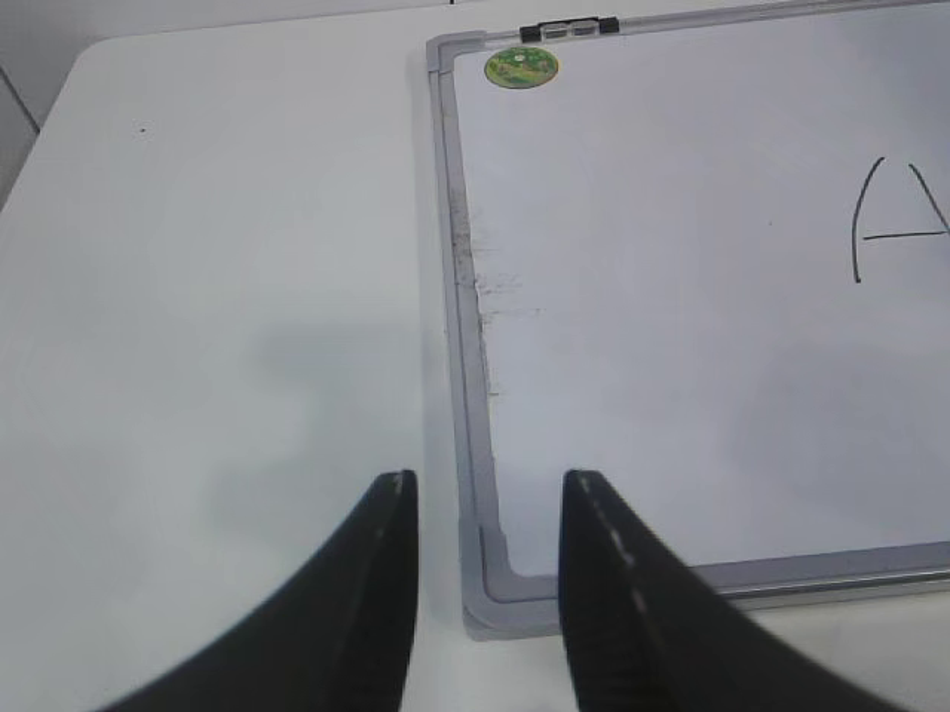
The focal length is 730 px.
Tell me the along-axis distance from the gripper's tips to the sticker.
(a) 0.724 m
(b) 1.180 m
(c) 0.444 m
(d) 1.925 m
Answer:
c
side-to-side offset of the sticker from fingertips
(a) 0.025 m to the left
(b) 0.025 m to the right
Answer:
b
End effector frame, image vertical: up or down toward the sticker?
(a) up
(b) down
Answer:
a
